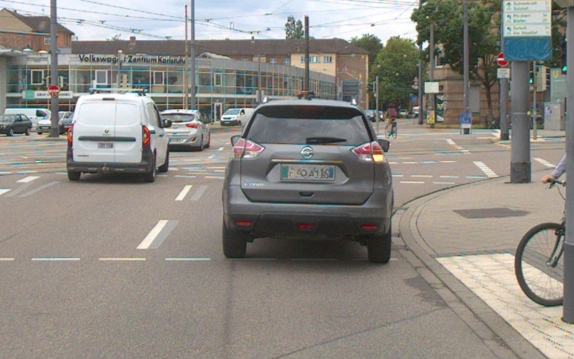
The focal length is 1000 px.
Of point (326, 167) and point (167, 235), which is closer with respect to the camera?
point (326, 167)

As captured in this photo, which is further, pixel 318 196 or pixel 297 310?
pixel 318 196

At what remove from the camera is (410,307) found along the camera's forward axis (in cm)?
840

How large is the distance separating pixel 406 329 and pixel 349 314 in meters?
0.62

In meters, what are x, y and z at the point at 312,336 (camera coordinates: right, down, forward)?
(0.18, 1.07, 7.21)

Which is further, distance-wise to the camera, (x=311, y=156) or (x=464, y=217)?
(x=464, y=217)

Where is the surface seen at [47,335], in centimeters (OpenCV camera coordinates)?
(-167, 104, 697)

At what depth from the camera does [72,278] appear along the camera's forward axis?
9439mm

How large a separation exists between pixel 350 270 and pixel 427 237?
2980 mm

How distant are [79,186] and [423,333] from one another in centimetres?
1329

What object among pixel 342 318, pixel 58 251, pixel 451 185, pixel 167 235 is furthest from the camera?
pixel 451 185

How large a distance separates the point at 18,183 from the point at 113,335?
13.8m

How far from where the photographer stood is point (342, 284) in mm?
9435

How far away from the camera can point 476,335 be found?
7.38m

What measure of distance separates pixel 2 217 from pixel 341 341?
866cm

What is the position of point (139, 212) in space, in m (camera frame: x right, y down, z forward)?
(-2.29, 0.49, 15.57)

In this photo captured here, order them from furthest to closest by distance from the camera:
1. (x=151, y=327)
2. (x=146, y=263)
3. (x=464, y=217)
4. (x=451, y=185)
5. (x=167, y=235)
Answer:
(x=451, y=185) → (x=464, y=217) → (x=167, y=235) → (x=146, y=263) → (x=151, y=327)

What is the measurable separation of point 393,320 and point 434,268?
2636mm

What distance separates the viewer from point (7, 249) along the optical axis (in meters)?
11.3

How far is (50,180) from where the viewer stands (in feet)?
68.5

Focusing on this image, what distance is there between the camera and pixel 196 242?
40.3 feet

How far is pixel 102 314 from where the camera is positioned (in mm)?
7757

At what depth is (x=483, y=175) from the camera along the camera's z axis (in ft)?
79.4
